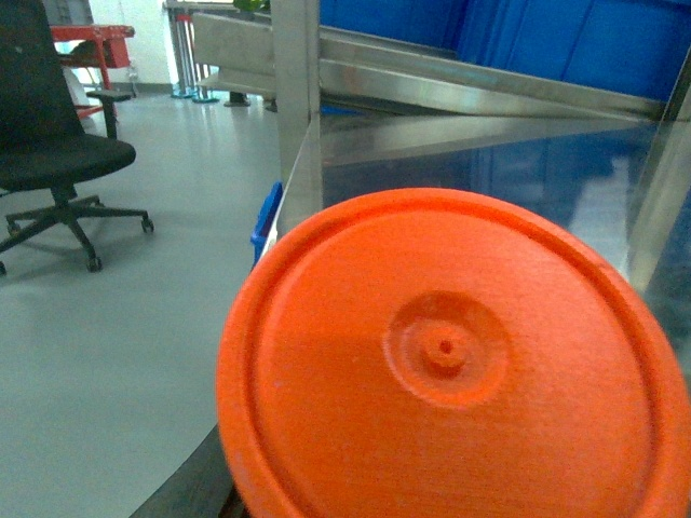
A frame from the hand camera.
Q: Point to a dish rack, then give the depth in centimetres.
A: Dish rack not found
Q: By how much does the camera's distance to the spot at pixel (461, 76) exceed its distance to the spot at pixel (274, 255) in centimetres? Number only.
A: 62.5
